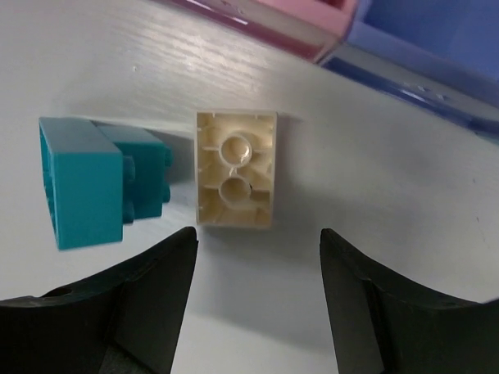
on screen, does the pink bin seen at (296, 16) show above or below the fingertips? The pink bin seen at (296, 16) appears above the fingertips in the photo.
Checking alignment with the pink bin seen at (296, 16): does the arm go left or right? Horizontally, the pink bin seen at (296, 16) is offset from the gripper to the right.
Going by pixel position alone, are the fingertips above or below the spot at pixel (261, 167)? The fingertips appear below the spot at pixel (261, 167) in the camera image.
